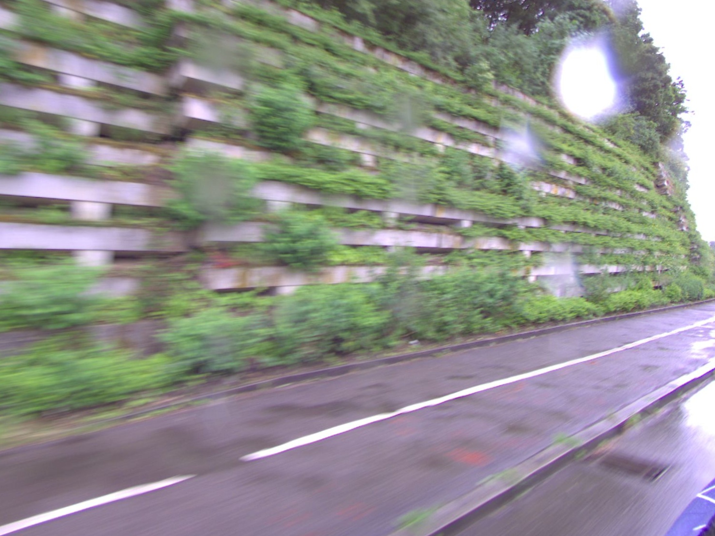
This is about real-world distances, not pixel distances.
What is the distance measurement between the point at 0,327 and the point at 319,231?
374cm

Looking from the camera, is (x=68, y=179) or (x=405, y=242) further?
(x=405, y=242)

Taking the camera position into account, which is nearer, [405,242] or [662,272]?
[405,242]

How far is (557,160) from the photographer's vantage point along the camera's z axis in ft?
46.5

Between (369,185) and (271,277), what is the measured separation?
247cm

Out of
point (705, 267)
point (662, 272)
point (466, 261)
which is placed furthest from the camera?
point (705, 267)

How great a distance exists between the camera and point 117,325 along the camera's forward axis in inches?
192

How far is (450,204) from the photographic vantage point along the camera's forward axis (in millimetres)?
9665

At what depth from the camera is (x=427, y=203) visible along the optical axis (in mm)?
9189

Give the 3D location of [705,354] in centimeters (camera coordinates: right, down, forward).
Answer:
(541, 129, 781)

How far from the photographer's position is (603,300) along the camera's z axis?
1283 centimetres

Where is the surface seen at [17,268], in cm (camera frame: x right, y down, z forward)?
(-367, 1, 492)

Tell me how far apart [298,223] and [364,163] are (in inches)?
106

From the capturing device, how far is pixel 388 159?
8.86 metres

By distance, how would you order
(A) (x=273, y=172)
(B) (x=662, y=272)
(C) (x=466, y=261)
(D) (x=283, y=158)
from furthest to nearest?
(B) (x=662, y=272) → (C) (x=466, y=261) → (D) (x=283, y=158) → (A) (x=273, y=172)

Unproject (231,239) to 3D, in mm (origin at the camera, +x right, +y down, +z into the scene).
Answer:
(-1633, -350, 6076)

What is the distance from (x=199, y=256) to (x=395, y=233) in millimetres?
3553

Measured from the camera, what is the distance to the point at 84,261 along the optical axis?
5408mm

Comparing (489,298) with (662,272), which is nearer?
(489,298)

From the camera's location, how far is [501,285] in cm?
894

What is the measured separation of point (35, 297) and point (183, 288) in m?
1.65

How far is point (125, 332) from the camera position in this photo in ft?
16.1

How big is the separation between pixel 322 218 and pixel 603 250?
38.2 feet
